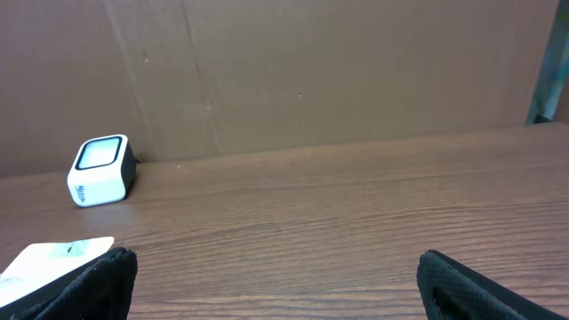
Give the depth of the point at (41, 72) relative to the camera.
The camera is separated from the point at (41, 72) by 58.6 cm.
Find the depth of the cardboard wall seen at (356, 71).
The camera sees the cardboard wall seen at (356, 71) at a depth of 57.5 cm.
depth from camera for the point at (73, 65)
From where the picture was taken, the point at (73, 65) is about 57.8 cm away.
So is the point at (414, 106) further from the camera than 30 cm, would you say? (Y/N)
Y.
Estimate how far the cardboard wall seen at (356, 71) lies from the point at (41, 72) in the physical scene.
In the real scene, the point at (41, 72) and the cardboard wall seen at (356, 71) are separated by 64.2 cm, point to point.
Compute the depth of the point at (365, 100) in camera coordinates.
Looking through the camera, the point at (365, 100) is about 59.9 cm away.
